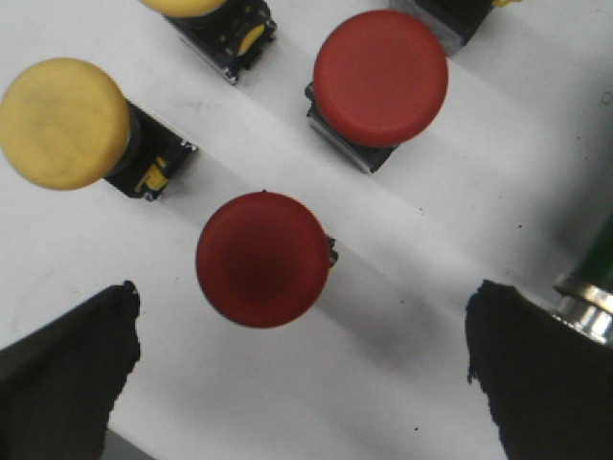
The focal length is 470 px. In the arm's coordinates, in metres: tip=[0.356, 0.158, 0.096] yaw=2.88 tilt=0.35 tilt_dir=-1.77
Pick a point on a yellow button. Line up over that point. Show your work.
Yellow button: pixel (64, 112)
Where the gripper would land: (305, 326)
Gap right in the image ~ -0.072 m
Gap up in the image ~ 0.058 m
Image right, in the arm's axes = (cos(yaw), sin(yaw)) = (cos(2.88), sin(2.88)) = (-0.966, 0.259)
Image up, in the arm's axes = (-sin(yaw), cos(yaw)) = (-0.259, -0.966)
Move = gap right * image right + gap up * image up = -0.072 * (-0.966, 0.259) + 0.058 * (-0.259, -0.966) = (0.055, -0.075) m
Target = tip + move = (0.356, 0.158) + (0.055, -0.075) = (0.411, 0.083) m
Distance to move = sqrt(0.055**2 + (-0.075)**2) = 0.093 m
Already lined up (within 0.02 m)? 0.093 >= 0.02, so no
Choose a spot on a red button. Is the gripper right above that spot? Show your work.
Red button: pixel (379, 77)
Where the gripper would land: (305, 326)
Gap right in the image ~ 0.018 m
Gap up in the image ~ 0.071 m
Image right, in the arm's axes = (cos(yaw), sin(yaw)) = (cos(2.88), sin(2.88)) = (-0.966, 0.259)
Image up, in the arm's axes = (-sin(yaw), cos(yaw)) = (-0.259, -0.966)
Move = gap right * image right + gap up * image up = 0.018 * (-0.966, 0.259) + 0.071 * (-0.259, -0.966) = (-0.036, -0.064) m
Target = tip + move = (0.356, 0.158) + (-0.036, -0.064) = (0.320, 0.094) m
Distance to move = sqrt((-0.036)**2 + (-0.064)**2) = 0.073 m
Lined up (within 0.02 m)? 0.073 >= 0.02, so no
